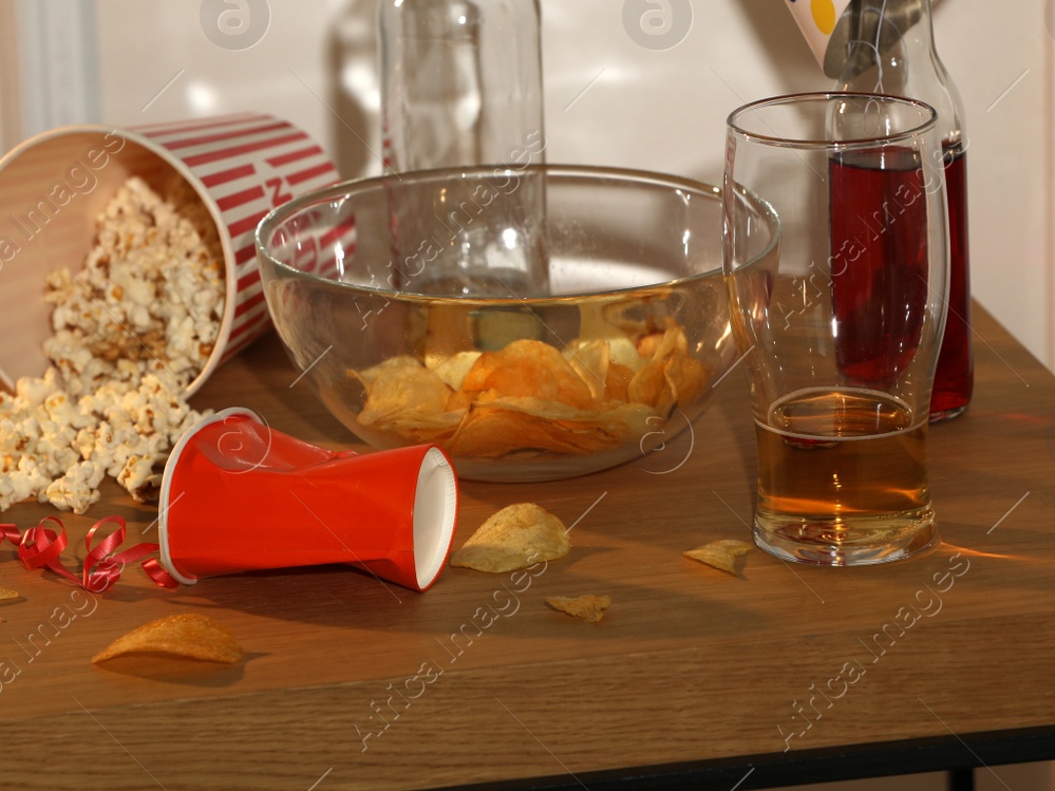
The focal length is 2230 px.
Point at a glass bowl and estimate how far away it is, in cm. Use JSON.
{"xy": [505, 312], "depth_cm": 77.6}
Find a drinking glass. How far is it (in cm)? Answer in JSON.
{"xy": [840, 317], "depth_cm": 72.6}
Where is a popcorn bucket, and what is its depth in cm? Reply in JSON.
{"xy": [77, 191], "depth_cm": 94.4}
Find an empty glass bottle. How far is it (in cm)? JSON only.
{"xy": [464, 22], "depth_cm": 98.3}
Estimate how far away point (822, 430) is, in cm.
73.8
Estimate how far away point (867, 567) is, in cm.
74.6
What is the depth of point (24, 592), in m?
0.754
